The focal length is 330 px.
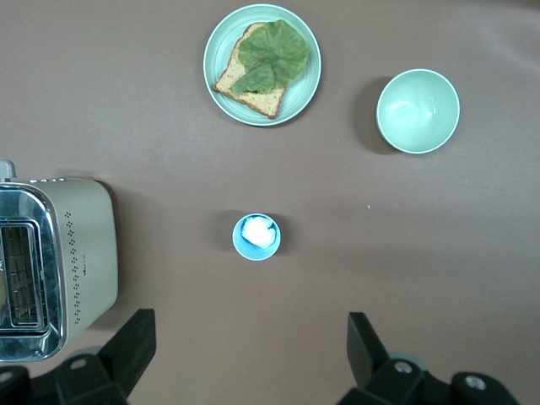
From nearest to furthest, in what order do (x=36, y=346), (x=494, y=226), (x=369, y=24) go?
(x=36, y=346), (x=369, y=24), (x=494, y=226)

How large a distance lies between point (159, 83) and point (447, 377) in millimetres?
780

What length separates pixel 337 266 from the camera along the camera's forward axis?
61.4cm

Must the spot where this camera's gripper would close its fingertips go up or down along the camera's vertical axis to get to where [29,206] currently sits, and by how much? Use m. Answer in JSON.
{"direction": "up", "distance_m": 0.062}

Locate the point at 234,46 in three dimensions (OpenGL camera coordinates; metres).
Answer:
(-0.065, 0.270, -0.551)

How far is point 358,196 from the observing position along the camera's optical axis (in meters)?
0.598

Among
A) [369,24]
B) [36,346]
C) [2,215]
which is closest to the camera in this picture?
[2,215]

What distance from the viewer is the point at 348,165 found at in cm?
59.1

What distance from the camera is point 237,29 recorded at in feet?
1.825

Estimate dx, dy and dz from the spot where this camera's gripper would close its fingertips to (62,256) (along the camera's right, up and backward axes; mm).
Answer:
(-278, -6, -281)

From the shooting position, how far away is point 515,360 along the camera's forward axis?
633mm

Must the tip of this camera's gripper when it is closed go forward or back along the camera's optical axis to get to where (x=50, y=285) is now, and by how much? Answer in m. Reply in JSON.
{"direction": "forward", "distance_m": 0.276}

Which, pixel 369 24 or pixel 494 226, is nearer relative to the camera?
pixel 369 24

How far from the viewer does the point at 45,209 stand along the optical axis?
0.428 meters

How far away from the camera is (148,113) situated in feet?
1.910

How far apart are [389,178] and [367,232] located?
4.18 inches

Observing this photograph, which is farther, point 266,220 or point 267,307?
point 267,307

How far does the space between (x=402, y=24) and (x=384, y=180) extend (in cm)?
27.3

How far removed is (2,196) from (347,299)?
0.565 meters

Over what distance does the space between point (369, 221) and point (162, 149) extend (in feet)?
1.309

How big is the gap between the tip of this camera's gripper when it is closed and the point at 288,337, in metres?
0.506

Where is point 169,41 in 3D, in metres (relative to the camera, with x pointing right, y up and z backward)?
(-0.181, 0.287, -0.567)

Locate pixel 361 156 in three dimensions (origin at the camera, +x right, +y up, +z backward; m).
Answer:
(0.160, 0.089, -0.589)

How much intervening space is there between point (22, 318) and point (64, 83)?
39.5 cm

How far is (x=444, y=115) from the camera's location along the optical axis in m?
0.545

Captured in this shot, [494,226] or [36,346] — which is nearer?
[36,346]

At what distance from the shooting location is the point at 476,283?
2.019 ft
